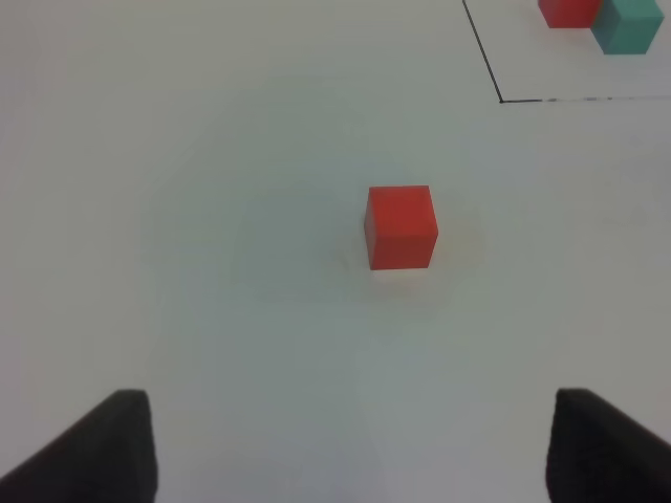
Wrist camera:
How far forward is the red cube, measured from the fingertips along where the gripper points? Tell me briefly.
The red cube is 0.261 m ahead.
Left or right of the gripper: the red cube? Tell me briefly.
Right, as far as I can tell.
